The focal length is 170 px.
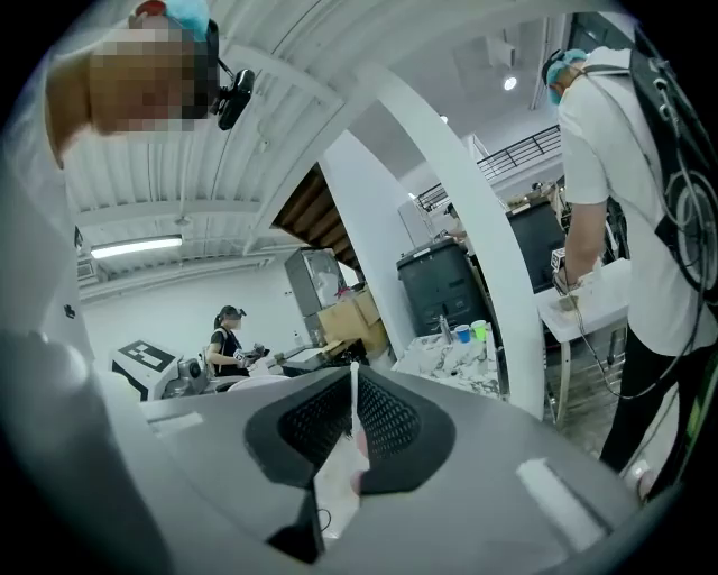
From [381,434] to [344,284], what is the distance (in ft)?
7.54

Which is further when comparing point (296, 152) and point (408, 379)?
point (296, 152)

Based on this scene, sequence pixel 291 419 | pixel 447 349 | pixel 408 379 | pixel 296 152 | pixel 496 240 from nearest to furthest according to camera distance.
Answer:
1. pixel 291 419
2. pixel 408 379
3. pixel 496 240
4. pixel 447 349
5. pixel 296 152

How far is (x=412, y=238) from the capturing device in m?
2.37

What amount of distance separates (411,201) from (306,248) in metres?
1.62

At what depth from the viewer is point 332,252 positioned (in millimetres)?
2422

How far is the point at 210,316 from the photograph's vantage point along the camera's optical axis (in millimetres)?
2431

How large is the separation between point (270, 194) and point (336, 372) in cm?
227.1

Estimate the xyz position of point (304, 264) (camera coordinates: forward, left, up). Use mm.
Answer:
(2017, 663, 259)

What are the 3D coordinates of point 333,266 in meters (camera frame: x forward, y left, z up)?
(2.334, 0.346, 0.263)

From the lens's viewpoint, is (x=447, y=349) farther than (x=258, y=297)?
No

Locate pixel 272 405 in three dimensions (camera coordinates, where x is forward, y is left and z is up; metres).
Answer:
(0.060, 0.038, -0.052)

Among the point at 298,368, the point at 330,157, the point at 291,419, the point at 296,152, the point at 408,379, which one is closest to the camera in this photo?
the point at 291,419

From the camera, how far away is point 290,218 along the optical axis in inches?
96.45

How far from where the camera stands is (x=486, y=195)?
2.102ft

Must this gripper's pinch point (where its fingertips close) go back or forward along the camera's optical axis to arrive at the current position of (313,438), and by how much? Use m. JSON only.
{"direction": "back", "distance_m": 0.038}

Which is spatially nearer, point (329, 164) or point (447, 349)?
point (447, 349)

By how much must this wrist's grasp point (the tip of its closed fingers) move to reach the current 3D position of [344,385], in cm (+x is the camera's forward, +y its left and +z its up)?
(-0.8, 0.2, -1.0)

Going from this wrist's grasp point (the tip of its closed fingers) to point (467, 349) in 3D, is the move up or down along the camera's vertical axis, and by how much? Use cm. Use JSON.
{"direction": "down", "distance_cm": 27.4}

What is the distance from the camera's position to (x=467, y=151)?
63.0 cm

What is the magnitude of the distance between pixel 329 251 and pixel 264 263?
6.367 feet

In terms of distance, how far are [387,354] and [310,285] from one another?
1191 millimetres

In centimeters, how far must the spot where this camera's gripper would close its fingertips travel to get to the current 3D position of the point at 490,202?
93.9

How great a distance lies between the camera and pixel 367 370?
0.10 metres

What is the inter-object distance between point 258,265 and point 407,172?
544.3cm

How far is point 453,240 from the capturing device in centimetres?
109.9

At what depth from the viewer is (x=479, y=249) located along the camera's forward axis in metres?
0.72
